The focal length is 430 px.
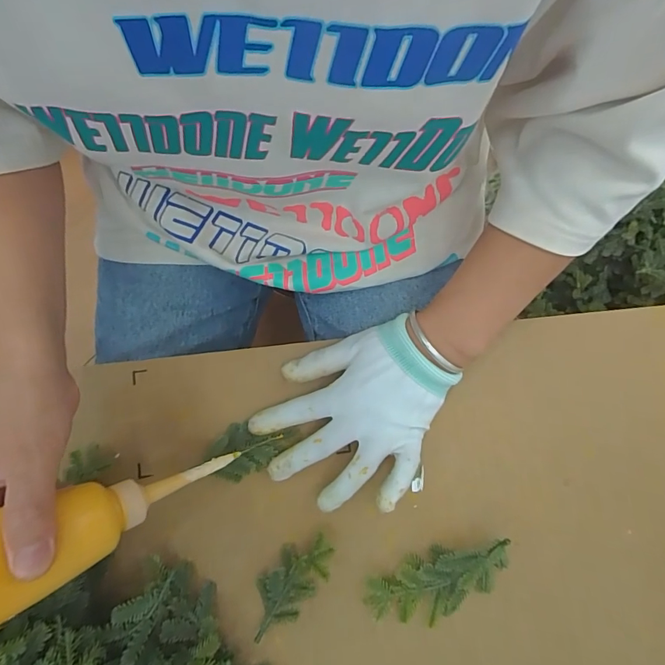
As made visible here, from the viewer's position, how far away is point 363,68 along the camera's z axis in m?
0.204

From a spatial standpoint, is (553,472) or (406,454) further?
(553,472)

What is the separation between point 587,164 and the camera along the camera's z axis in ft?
0.879

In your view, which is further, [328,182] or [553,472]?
[553,472]

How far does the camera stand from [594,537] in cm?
35.5

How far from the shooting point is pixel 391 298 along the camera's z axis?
0.386 metres

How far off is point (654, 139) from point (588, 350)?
0.193m

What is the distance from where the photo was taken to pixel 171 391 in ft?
1.244

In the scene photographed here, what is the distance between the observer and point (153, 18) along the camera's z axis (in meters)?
0.189

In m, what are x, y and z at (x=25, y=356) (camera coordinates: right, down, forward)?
(-0.186, 0.015, 0.259)

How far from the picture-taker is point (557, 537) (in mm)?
354

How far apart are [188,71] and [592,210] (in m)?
0.253

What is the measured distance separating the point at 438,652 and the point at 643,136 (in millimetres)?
394

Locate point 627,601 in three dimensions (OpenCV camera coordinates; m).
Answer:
(0.237, 0.216, 0.344)

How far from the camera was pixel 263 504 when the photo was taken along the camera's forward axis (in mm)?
366

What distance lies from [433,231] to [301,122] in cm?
17.7

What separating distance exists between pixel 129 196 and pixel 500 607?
469mm

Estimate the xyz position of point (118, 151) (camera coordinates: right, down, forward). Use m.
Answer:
(-0.138, -0.117, 0.276)

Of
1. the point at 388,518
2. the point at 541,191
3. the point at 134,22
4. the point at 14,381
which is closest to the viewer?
the point at 134,22

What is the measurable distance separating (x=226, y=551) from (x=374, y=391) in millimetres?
184

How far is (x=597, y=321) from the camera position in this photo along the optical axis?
0.388 meters

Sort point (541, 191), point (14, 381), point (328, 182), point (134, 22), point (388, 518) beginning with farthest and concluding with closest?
point (388, 518) → point (328, 182) → point (541, 191) → point (14, 381) → point (134, 22)
